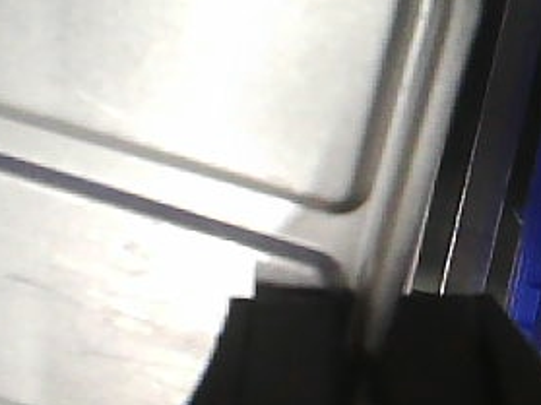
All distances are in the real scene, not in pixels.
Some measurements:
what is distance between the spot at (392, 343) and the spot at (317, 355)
~0.9 cm
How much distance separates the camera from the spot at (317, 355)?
~10.2 cm
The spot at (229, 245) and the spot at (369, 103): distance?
~2.6 cm
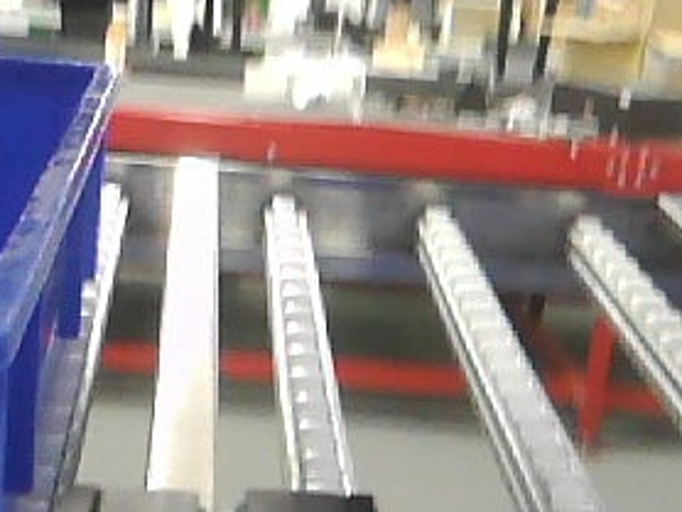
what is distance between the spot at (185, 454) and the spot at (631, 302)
~47.4 cm
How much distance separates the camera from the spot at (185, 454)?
~63.2 cm
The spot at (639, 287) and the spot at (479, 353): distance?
~19.5 cm
